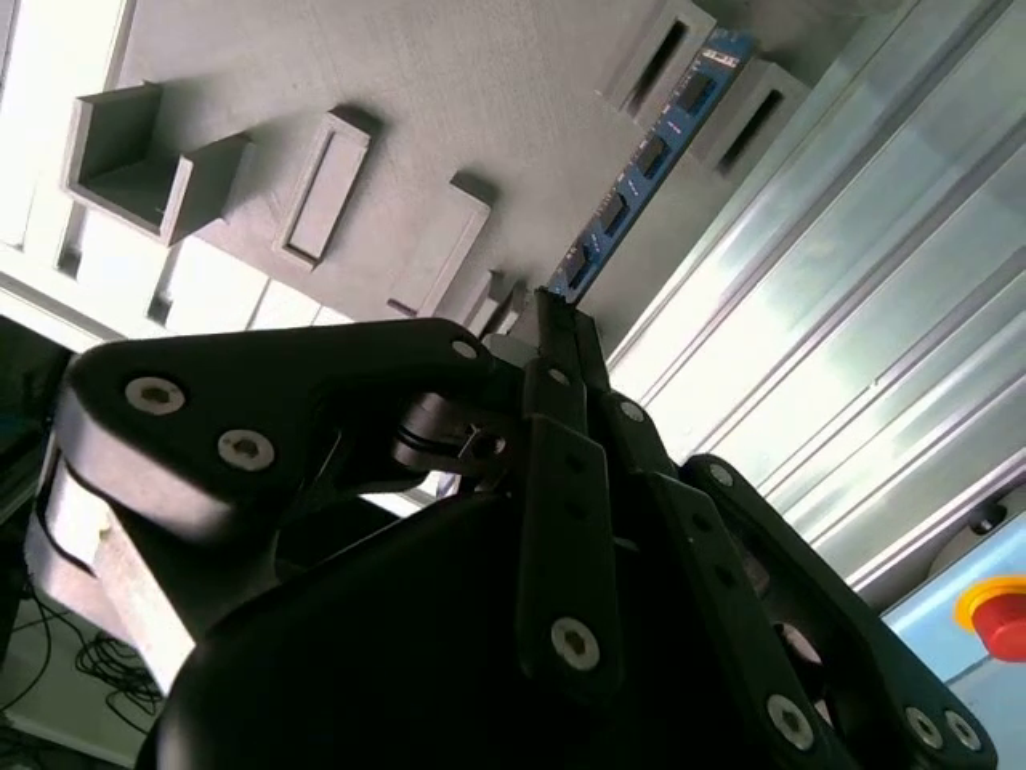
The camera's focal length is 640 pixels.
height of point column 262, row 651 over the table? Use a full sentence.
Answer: Measured up from the table, point column 262, row 651 is at 0.200m.
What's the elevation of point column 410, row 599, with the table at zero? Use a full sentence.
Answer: Relative to the table, the height of point column 410, row 599 is 0.189m.
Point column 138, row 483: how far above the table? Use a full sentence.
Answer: Measured up from the table, point column 138, row 483 is at 0.186m.
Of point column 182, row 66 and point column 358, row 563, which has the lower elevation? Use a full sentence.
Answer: The one that's lower is point column 182, row 66.
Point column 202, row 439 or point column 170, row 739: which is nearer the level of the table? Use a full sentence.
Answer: Of point column 202, row 439 and point column 170, row 739, point column 202, row 439 is lower.
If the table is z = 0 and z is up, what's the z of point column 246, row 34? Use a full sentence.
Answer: Measured up from the table, point column 246, row 34 is at 0.000m.
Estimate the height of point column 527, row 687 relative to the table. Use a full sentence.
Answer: Relative to the table, the height of point column 527, row 687 is 0.197m.
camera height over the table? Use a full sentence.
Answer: The camera is 0.232m above the table.
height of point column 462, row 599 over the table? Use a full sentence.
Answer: Measured up from the table, point column 462, row 599 is at 0.186m.
